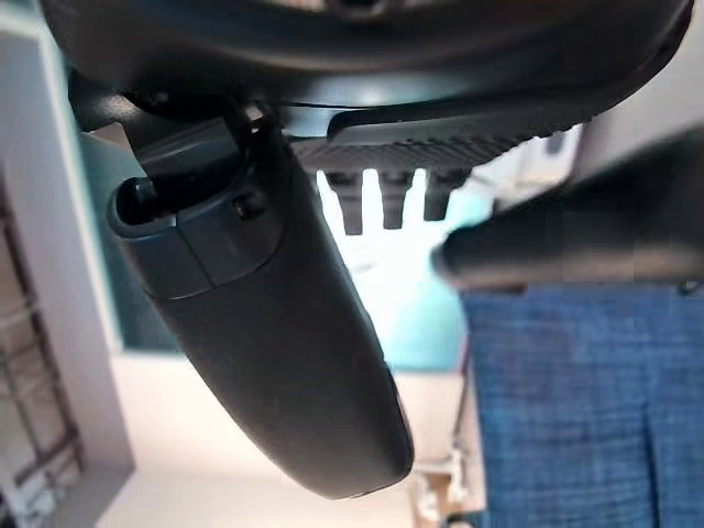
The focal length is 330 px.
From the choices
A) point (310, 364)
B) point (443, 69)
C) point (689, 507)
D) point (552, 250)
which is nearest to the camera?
point (443, 69)

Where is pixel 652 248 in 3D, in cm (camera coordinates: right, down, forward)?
(7.3, -0.6, 8.0)

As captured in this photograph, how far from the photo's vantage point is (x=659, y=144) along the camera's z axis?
0.265 ft

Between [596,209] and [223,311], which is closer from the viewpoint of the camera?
[223,311]

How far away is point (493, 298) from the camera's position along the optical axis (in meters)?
0.232

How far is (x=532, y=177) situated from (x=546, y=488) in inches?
47.58

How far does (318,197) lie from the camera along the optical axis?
7.1cm

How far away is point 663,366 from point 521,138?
24.8 cm

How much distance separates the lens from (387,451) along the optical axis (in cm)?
8.8

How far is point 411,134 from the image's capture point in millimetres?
65

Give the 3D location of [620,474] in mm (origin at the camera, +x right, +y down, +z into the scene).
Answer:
(173, 128, 210)

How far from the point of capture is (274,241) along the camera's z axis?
0.197 ft

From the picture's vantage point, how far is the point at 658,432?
213mm

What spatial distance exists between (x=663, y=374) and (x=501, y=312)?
112 millimetres

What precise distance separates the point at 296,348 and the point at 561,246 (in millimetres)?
87

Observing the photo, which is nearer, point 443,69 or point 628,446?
point 443,69

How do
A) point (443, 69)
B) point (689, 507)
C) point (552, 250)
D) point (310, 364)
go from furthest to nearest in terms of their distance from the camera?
point (689, 507), point (552, 250), point (310, 364), point (443, 69)

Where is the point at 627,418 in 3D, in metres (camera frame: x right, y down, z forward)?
(0.180, 0.094, 0.215)

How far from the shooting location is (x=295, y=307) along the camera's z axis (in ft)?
0.216

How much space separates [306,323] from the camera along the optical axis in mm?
68

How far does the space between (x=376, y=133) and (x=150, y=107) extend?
0.039m

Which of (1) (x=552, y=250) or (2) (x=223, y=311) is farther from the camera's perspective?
(1) (x=552, y=250)
